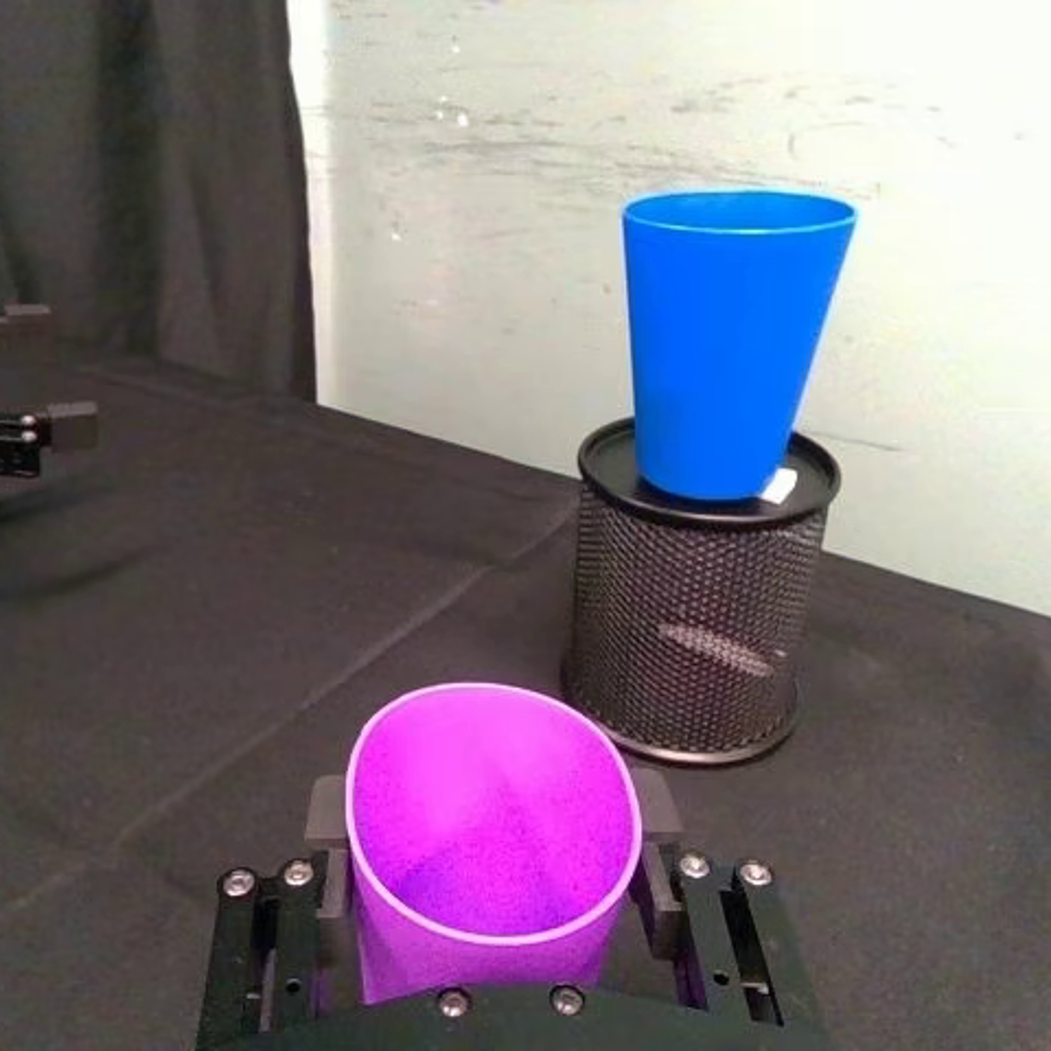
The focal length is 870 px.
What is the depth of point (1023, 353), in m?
0.601
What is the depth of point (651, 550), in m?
0.267
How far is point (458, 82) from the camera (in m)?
0.798
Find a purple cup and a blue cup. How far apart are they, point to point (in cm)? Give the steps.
Purple cup: pixel (489, 841), depth ≈ 17.3 cm
Blue cup: pixel (730, 338), depth ≈ 23.1 cm
Gap in the image plane ≈ 13.3 cm
Depth gap = 23.1 - 17.3 = 5.8 cm
Straight-line distance = √(gap in the image plane² + depth gap²) = √(13.3² + 5.8²) = 14.5 cm
